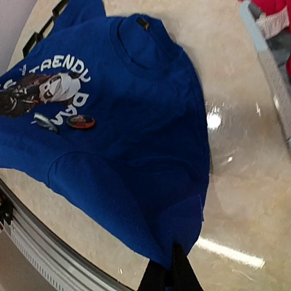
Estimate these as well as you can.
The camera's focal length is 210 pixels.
Check: the small round orange-and-dark brooch at (81,122) lies to the left of the end effector? Format: JSON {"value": true}
remaining gripper advance to the small round orange-and-dark brooch at (81,122)? Give it in cm. Format: JSON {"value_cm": 20.4}
